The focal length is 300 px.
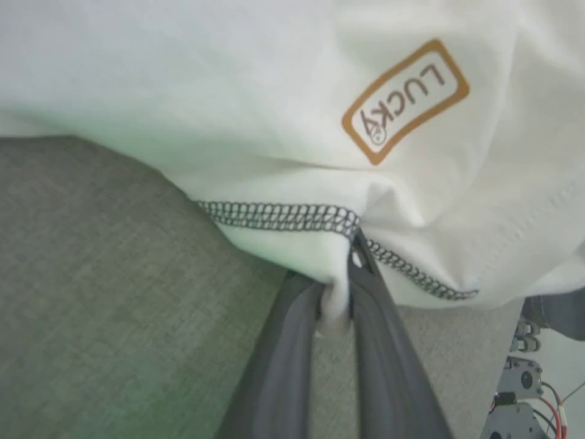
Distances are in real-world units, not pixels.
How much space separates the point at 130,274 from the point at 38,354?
29 millimetres

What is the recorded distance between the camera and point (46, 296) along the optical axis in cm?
8.6

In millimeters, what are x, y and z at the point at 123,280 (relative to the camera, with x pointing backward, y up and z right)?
(-93, -18, -50)

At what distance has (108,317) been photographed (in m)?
0.090

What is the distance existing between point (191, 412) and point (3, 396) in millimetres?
47

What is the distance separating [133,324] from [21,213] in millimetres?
43

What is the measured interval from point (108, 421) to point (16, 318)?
37 millimetres

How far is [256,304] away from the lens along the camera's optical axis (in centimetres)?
10.4

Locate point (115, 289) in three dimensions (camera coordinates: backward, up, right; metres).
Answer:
(-0.092, -0.020, -0.051)

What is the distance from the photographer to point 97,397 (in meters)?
0.085

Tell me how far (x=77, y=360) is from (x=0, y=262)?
0.033 metres

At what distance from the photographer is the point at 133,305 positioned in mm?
92

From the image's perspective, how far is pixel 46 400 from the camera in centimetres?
8.1

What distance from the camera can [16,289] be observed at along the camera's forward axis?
84 millimetres

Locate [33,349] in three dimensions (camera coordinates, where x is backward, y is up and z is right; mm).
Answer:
(-83, -34, -68)

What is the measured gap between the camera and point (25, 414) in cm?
7.9

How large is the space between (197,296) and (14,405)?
5.0 centimetres

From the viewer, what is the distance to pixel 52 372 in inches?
3.26
